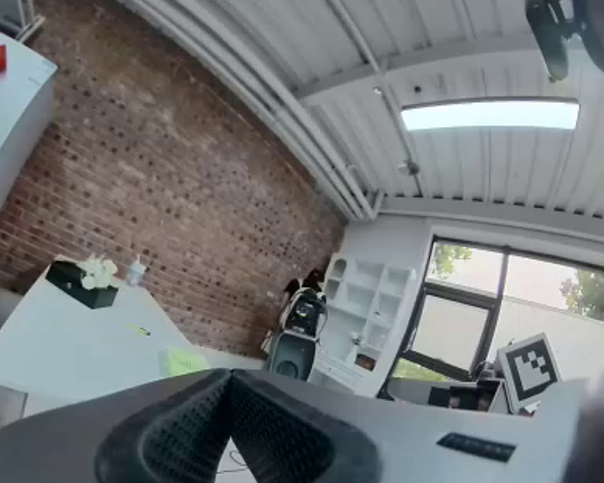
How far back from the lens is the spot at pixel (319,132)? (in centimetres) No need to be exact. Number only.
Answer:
213
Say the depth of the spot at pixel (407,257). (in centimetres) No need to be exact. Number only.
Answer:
303
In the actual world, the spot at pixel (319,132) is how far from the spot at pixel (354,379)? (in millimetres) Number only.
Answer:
2272
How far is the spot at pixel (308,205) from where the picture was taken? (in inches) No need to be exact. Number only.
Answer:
112
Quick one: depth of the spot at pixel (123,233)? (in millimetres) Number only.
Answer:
1282
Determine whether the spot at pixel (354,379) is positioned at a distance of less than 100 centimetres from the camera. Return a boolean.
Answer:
False
